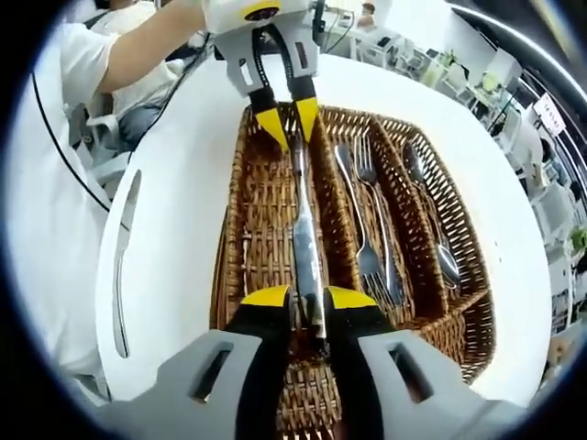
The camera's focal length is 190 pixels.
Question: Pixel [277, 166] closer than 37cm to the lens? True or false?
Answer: True.

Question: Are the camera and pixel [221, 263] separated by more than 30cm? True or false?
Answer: False.

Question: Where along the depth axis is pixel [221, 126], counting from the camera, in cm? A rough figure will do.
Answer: ~25cm.

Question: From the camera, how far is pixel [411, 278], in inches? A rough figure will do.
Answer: ~6in.

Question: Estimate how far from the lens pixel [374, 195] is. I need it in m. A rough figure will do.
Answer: ~0.21m.

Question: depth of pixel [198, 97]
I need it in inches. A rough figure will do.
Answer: ~11in.

